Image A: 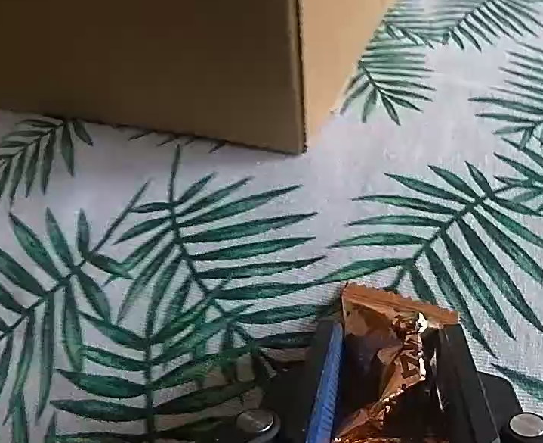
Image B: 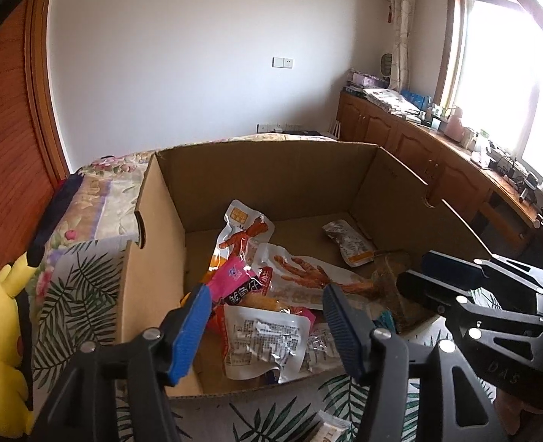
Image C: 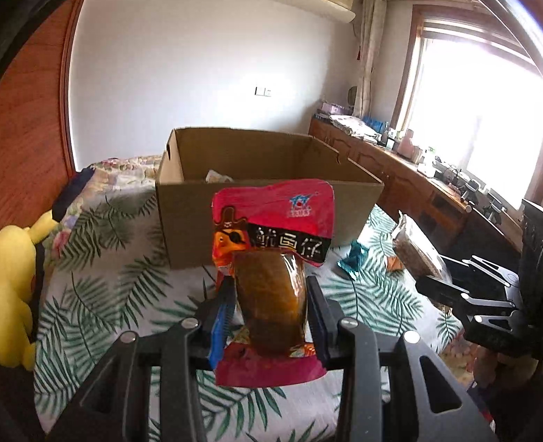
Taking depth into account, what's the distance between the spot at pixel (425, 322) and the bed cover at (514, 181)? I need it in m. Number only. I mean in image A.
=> 0.088
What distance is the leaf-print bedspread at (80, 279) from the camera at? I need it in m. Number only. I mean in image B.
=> 0.227
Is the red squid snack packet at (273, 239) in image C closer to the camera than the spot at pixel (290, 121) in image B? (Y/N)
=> Y.
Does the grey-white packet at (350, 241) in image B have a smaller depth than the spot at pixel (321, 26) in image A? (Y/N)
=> N.
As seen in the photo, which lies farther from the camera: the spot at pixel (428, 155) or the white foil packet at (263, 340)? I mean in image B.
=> spot at pixel (428, 155)
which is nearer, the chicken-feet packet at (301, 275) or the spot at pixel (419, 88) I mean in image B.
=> chicken-feet packet at (301, 275)
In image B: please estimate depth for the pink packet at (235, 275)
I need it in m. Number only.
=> 0.227
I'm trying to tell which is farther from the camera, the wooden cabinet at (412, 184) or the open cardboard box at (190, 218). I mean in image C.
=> wooden cabinet
